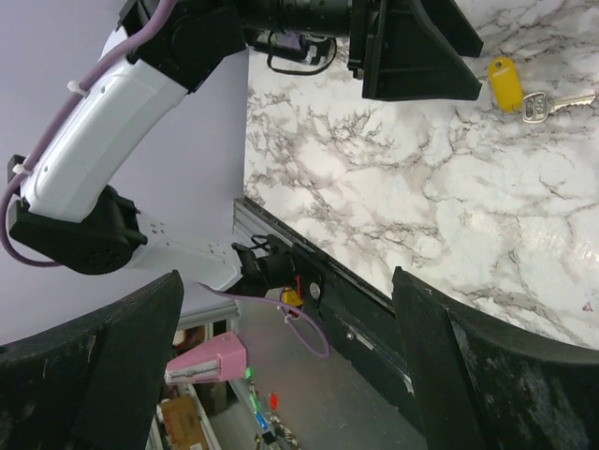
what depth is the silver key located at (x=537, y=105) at 30.9 cm from the camera.
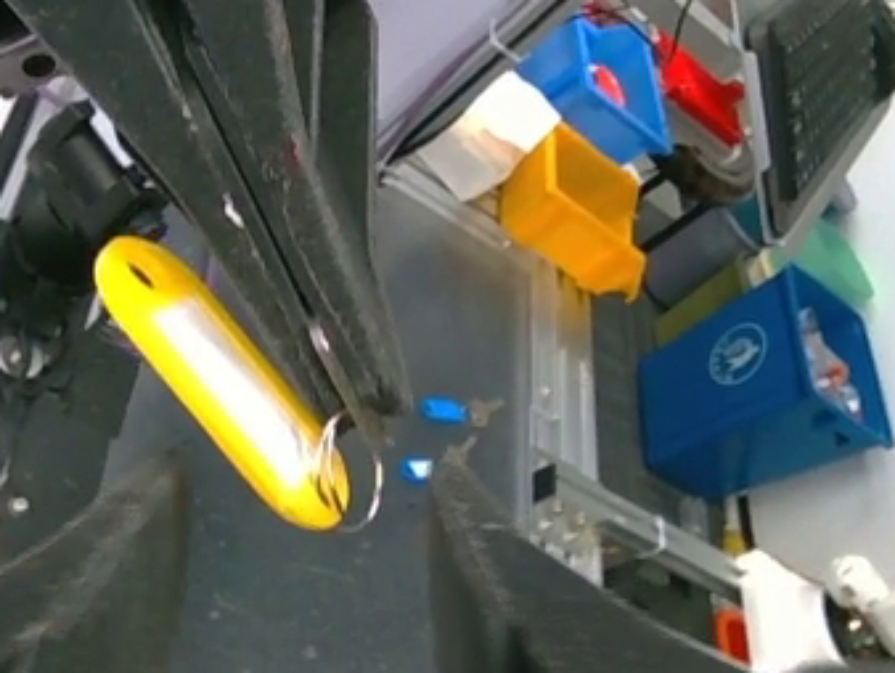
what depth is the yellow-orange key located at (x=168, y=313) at 14.1 cm from the camera.
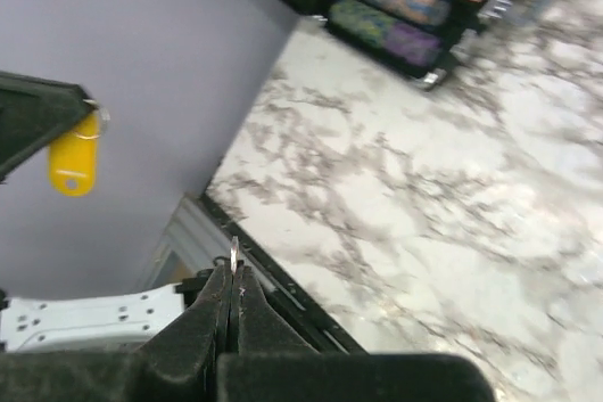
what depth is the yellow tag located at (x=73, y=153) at 20.6 cm from the camera.
